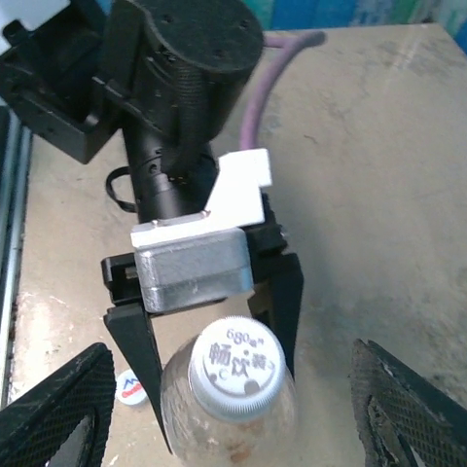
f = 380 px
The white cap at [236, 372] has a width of 1.1 inches.
